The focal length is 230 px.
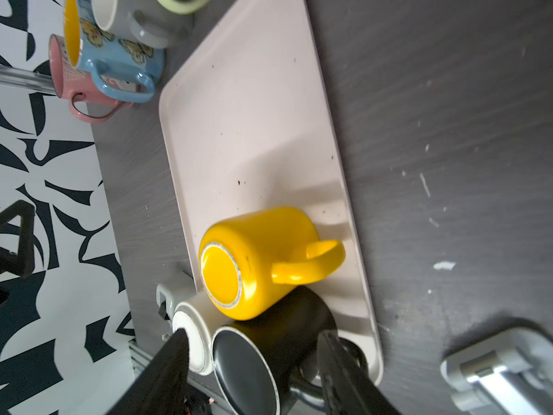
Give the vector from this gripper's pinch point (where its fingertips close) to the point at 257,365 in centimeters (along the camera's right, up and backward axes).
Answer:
(-0.7, -6.1, -8.1)

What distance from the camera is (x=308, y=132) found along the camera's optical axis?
0.230 metres

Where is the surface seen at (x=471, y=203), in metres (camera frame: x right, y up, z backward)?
(0.129, 0.002, -0.169)

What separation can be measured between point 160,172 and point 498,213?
446 mm

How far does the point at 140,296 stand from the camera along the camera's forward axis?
55.7 cm

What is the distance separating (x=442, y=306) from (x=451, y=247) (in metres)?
0.043

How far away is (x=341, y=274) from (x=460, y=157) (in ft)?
0.410

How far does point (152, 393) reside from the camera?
6.6cm

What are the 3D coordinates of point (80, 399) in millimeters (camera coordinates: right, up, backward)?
(-515, -472, -558)

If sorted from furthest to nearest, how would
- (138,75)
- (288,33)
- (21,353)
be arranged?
(21,353) > (138,75) > (288,33)

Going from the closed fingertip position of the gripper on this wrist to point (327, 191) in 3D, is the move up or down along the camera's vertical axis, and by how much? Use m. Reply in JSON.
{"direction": "up", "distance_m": 0.066}

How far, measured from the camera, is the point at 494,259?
0.545 feet

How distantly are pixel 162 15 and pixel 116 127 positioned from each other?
344 mm

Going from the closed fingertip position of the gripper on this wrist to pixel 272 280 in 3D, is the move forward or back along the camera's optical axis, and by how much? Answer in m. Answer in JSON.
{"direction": "forward", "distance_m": 0.080}

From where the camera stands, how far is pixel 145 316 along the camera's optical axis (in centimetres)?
55.4

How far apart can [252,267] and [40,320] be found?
70.7 centimetres

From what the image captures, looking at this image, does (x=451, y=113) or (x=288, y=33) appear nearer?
(x=451, y=113)

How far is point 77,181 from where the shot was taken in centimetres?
61.9

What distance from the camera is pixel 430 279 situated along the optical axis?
188 millimetres

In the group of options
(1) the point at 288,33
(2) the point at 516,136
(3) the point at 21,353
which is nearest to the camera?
(2) the point at 516,136

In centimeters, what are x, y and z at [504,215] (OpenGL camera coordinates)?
(14.2, -0.5, -16.1)

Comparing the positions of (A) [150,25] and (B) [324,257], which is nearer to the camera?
(B) [324,257]

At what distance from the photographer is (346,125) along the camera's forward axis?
8.27 inches

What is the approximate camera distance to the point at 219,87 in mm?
292

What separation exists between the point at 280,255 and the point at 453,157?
136mm

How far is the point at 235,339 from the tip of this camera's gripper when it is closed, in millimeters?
108

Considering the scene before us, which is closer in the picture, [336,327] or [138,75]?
[336,327]
